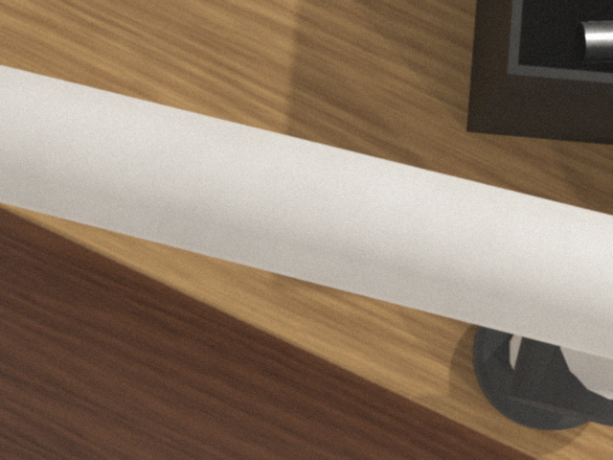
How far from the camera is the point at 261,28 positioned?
1319mm

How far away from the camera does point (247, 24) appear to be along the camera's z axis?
1.319 metres

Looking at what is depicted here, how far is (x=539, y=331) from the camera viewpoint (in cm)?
80.5

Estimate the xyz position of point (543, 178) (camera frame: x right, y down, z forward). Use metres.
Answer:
(0.169, -0.037, 1.313)

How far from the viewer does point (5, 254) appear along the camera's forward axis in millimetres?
2030

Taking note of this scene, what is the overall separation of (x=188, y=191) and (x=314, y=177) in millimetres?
56

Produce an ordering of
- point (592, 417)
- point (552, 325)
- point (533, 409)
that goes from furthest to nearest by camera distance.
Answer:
point (533, 409)
point (592, 417)
point (552, 325)

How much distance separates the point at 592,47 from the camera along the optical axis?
1203 mm

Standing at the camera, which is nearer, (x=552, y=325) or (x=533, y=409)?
(x=552, y=325)

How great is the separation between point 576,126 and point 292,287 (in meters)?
0.228

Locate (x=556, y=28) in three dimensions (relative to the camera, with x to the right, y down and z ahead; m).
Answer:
(0.180, -0.145, 1.321)

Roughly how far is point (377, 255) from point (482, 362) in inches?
18.74

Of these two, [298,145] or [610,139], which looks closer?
[298,145]

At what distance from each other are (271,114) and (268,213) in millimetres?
511

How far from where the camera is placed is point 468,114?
1.308m

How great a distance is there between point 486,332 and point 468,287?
1.546 feet

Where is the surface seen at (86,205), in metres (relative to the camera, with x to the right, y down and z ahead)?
(-0.099, -0.011, 0.828)

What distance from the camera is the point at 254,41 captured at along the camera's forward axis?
1.318 m

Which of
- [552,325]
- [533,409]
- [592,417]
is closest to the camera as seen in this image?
[552,325]

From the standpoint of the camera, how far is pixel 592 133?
1.277m

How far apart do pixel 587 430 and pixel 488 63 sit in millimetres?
276

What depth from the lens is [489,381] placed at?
1.261m
